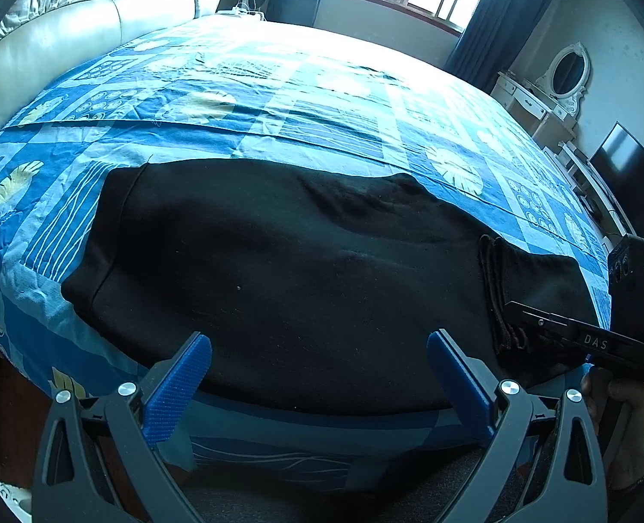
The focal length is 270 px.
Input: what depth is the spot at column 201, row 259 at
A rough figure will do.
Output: 16 cm from the camera.
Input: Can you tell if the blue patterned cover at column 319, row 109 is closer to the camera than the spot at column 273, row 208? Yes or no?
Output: No
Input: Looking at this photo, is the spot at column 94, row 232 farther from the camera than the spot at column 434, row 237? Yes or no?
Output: No
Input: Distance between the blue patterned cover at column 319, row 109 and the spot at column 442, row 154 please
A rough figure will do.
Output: My estimate is 23 cm.
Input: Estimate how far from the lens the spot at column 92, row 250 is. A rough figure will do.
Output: It's roughly 15 cm from the lens.
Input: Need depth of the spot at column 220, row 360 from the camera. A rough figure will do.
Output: I'd say 14 cm.
